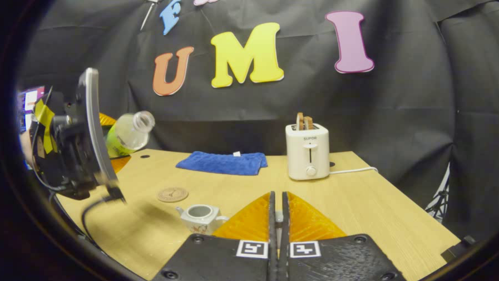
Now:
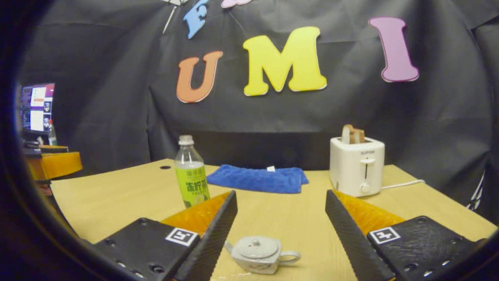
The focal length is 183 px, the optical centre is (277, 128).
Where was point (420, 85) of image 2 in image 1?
[379, 77]
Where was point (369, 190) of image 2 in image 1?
[315, 173]
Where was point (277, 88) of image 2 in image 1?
[240, 80]
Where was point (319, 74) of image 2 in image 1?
[277, 67]
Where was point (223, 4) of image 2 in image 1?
[195, 1]
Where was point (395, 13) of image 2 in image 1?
[356, 7]
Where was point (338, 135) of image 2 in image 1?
[293, 122]
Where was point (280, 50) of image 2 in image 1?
[243, 45]
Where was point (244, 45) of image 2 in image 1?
[212, 41]
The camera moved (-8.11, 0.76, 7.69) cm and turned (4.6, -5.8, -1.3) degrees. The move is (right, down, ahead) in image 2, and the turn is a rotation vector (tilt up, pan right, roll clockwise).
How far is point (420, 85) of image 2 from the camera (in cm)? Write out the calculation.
In image 1: (379, 77)
Lens distortion: too large to triangulate
Estimated depth ~ 50.5 cm
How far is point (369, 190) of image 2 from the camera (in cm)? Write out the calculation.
In image 1: (315, 173)
Lens distortion: too large to triangulate
Estimated depth ~ 39.3 cm
